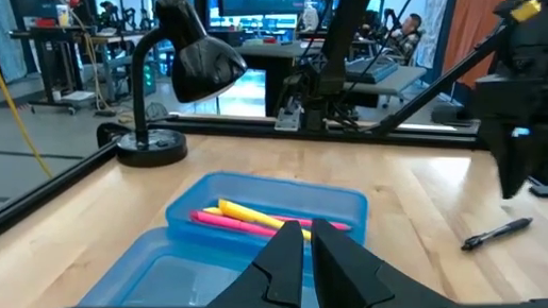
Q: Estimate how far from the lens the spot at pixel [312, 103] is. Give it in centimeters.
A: roughly 74.3 cm
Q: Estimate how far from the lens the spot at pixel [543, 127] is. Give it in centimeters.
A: roughly 35.3 cm
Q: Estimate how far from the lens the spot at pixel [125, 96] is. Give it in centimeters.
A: roughly 498.6 cm
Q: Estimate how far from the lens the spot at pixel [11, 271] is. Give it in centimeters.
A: roughly 34.6 cm
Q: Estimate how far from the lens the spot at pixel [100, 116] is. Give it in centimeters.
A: roughly 416.6 cm
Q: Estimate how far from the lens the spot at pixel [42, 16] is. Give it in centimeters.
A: roughly 422.6 cm
